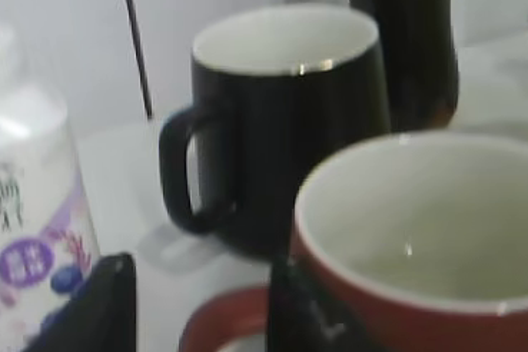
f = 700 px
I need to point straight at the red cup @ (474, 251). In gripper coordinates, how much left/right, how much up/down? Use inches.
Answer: 3.3 in right, then 1.6 in down
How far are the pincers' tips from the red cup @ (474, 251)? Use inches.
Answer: approx. 5.0 in
